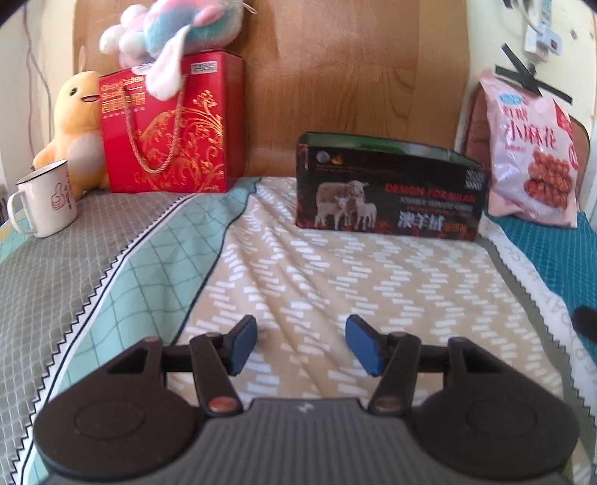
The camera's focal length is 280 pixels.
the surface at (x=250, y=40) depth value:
33.7 centimetres.
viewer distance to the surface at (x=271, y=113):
41.2 centimetres.
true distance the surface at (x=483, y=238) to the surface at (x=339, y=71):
31.9 centimetres.
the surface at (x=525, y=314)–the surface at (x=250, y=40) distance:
50.5 centimetres.
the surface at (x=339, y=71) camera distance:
36.0 centimetres.
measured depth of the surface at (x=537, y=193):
30.1 centimetres.
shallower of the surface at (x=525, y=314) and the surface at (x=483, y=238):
The surface at (x=525, y=314).
